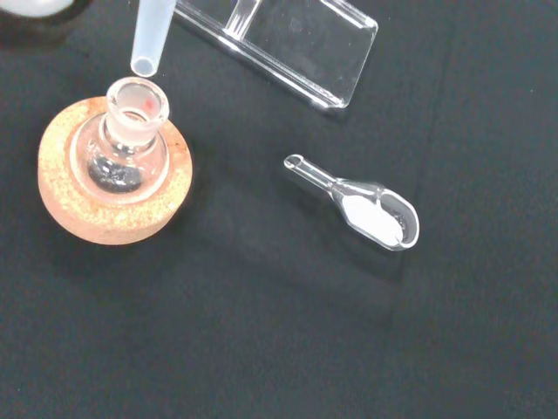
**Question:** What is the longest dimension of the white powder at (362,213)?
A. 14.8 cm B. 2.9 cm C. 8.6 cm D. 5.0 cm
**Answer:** D

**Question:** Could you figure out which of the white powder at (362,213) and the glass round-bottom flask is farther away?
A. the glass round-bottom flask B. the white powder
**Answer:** B

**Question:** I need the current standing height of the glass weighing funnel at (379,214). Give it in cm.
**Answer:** 2.5 cm

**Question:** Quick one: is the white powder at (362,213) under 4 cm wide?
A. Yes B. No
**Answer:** A

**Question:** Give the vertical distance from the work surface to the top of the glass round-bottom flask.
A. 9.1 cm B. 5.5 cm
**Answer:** A

